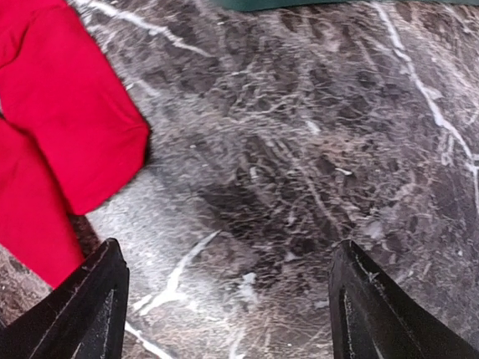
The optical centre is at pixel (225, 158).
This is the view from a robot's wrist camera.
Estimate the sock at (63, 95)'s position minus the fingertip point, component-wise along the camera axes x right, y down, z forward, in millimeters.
(-96, -67, 67)
